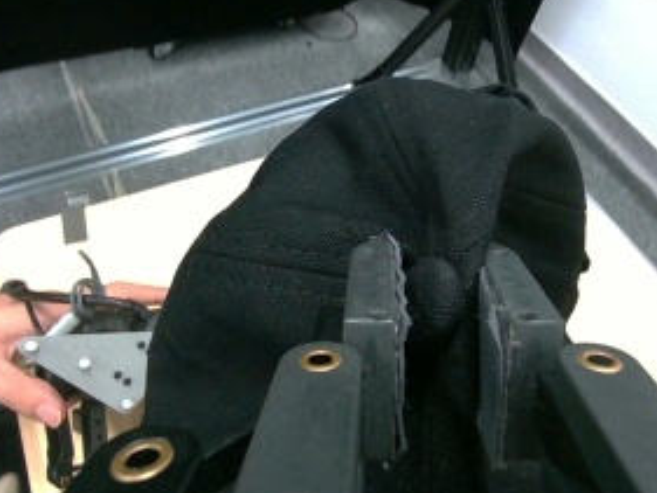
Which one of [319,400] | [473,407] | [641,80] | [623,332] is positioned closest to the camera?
[319,400]

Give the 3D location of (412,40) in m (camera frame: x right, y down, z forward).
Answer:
(0.251, -0.609, 1.483)

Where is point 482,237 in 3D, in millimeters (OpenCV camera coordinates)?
(31, -2, 101)

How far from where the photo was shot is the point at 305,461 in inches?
2.13

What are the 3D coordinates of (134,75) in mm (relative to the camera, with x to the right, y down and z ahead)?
(-548, -488, 1518)

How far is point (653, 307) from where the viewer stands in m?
0.501

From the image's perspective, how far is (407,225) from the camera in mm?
117

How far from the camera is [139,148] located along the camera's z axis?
1370 mm

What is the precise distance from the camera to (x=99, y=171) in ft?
4.343

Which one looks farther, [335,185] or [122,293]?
[122,293]

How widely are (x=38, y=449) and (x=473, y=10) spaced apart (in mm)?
1458

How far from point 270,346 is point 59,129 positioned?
1.473 m

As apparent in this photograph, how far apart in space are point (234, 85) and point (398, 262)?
1530 mm

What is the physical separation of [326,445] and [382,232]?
6.9 cm

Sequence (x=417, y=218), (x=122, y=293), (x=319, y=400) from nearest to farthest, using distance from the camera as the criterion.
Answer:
(x=319, y=400)
(x=417, y=218)
(x=122, y=293)

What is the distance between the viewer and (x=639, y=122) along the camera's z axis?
4.640ft

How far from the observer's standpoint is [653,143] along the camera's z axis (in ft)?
4.582

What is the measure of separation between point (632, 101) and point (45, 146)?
161.4 cm

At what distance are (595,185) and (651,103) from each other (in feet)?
0.906

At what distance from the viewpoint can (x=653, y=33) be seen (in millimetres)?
1272

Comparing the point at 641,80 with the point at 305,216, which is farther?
the point at 641,80

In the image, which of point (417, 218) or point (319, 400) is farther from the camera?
point (417, 218)

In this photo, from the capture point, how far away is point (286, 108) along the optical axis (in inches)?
57.81
